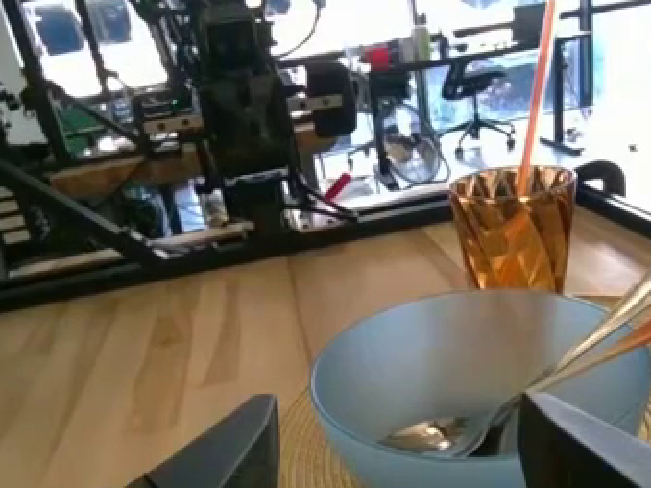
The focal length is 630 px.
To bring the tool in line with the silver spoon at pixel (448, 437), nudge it right.
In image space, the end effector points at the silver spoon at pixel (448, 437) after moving down.
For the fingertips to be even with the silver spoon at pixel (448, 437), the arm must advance 0.220 meters.
